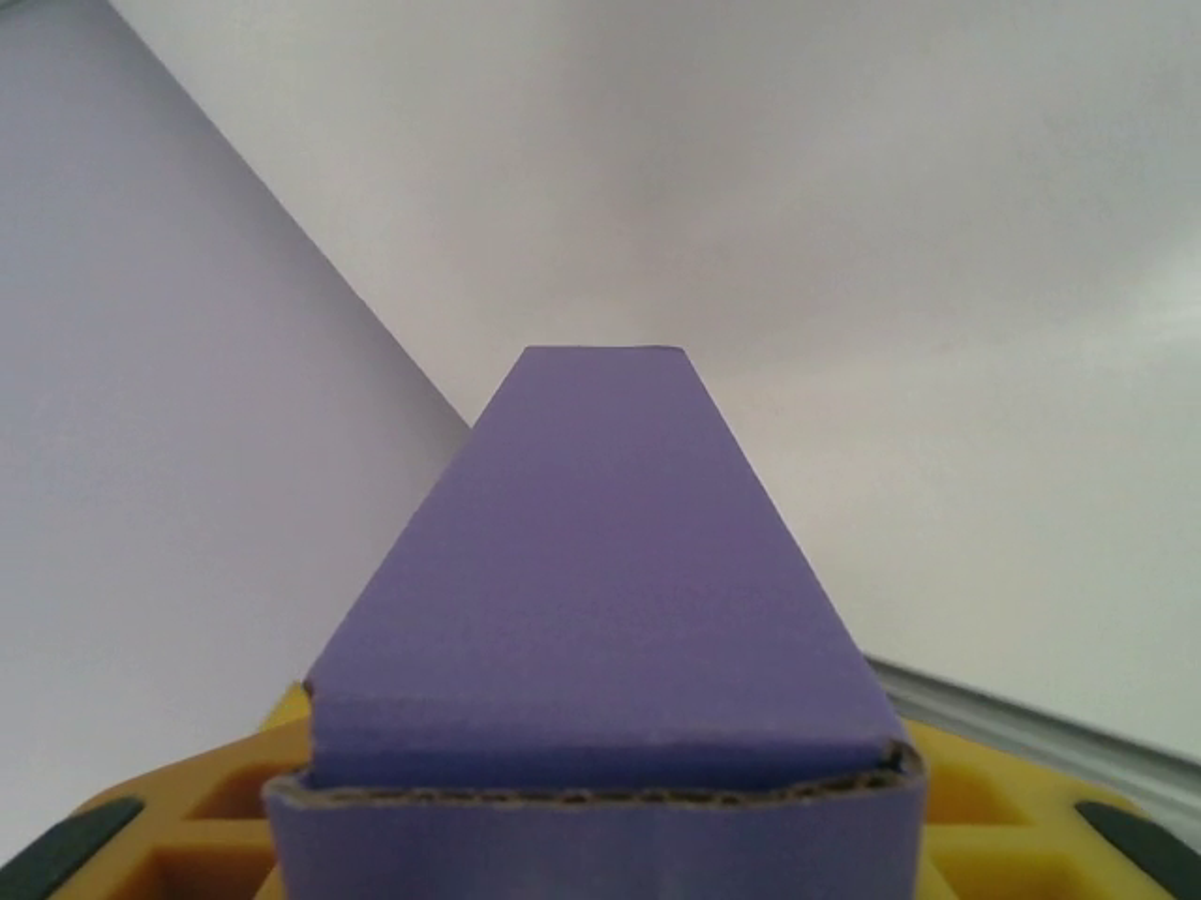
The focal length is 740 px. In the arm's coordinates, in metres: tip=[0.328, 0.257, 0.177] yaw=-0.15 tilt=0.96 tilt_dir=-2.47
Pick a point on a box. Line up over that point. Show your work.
Box: at (601, 563)
Going straight down, the gripper lands at: (1162, 113)
Error right in the image ≈ -0.008 m
Error up in the image ≈ 0.034 m (measured in the arm's xy plane; from this camera angle, the point appears below the landing spot)
Image right, in the arm's axes = (cos(yaw), sin(yaw)) = (cos(-0.15), sin(-0.15)) = (0.989, -0.149)
Image up, in the arm's axes = (-sin(yaw), cos(yaw)) = (0.149, 0.989)
Move = error right · image right + error up · image up = -0.008 · (0.989, -0.149) + 0.034 · (0.149, 0.989) = (-0.003, 0.035) m
Goal = tip + move = (0.328, 0.257) + (-0.003, 0.035) = (0.325, 0.292) m
Distance to move = √((-0.003)² + 0.035²) = 0.035 m
Lined up before the move (within 0.02 m)? 0.035 ≥ 0.02, so no
